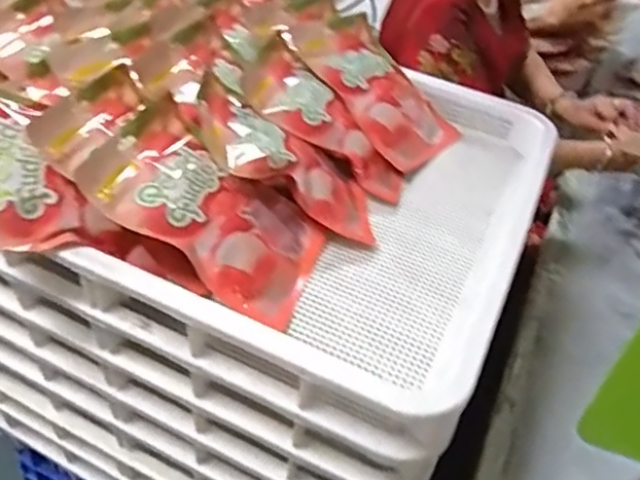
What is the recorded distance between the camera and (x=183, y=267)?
0.543 meters

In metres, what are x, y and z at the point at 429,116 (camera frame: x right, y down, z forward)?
(0.135, -0.152, 0.764)

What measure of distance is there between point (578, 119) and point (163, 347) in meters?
0.786

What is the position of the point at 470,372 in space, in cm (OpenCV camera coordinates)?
(11.0, 9.7, 45.7)

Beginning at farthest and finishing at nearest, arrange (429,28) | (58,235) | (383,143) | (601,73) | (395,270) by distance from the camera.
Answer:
1. (601,73)
2. (429,28)
3. (383,143)
4. (395,270)
5. (58,235)

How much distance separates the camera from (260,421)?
539 millimetres

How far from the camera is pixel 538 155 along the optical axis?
27.03 inches

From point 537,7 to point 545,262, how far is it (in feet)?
2.217

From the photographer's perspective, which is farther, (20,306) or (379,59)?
(379,59)

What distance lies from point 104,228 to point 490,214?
390mm

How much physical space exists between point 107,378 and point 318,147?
1.053ft

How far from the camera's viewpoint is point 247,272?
1.762 ft

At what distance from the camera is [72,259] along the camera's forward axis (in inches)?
19.76

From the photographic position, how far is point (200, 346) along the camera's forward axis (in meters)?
0.518

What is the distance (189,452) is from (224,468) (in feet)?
0.140

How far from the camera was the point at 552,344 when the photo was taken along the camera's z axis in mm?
815

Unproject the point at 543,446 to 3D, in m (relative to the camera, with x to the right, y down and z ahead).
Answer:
(0.255, 0.236, 0.717)

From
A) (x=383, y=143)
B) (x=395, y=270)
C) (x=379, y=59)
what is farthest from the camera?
(x=379, y=59)

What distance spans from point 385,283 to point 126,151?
26.3 centimetres

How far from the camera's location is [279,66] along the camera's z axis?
689 millimetres

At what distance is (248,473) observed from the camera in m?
0.606

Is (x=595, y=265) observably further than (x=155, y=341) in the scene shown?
Yes

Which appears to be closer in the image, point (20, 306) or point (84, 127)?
point (84, 127)
